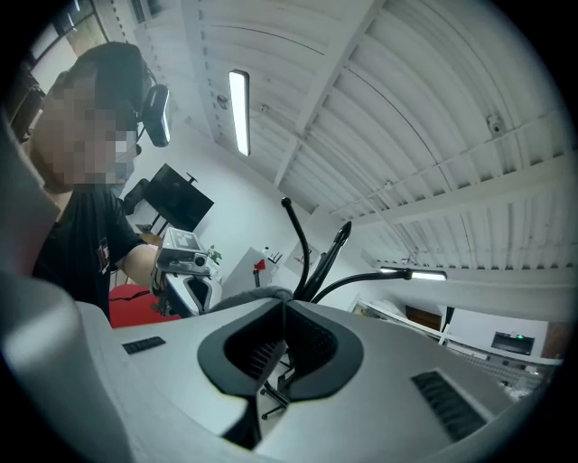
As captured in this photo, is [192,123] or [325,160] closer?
[325,160]

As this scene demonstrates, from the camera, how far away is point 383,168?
1165mm

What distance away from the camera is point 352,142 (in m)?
1.163

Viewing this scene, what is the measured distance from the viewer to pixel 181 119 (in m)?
2.249

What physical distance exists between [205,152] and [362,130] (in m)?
2.796

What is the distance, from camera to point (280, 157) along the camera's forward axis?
6.791 feet

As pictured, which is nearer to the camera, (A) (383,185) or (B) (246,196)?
(A) (383,185)

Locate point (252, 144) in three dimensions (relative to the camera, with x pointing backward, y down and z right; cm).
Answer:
(-212.1, -148.2, -58.3)

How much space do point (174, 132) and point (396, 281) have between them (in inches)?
243.88

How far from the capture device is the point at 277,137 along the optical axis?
1711 mm

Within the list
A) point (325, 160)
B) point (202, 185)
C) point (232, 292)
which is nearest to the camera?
point (325, 160)

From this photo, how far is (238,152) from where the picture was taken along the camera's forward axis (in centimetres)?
246.4

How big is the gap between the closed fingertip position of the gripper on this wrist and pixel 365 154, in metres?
1.581

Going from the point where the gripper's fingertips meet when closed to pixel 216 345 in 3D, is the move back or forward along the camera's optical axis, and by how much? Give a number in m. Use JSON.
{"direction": "back", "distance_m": 0.056}

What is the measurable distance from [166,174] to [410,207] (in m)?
3.453

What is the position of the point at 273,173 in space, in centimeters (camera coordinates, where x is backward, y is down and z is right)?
(-261.5, -112.4, -25.5)

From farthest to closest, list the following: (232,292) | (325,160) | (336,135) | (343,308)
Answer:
(343,308), (232,292), (325,160), (336,135)

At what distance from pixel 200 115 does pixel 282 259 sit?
328.5 cm

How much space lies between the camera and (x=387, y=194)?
1380 millimetres

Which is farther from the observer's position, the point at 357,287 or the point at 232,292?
the point at 357,287

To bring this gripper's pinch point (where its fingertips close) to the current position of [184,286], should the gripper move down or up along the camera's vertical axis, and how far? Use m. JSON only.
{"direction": "down", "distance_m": 0.027}

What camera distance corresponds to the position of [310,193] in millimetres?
2451

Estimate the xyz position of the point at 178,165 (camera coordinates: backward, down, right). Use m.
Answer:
(-2.179, -1.275, -2.166)

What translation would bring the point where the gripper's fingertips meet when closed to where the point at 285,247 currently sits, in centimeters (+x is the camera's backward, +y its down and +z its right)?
(-219.7, 25.6, 0.6)

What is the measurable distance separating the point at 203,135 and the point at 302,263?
3377 mm

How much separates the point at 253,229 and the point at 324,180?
4.794ft

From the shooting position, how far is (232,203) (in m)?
2.384
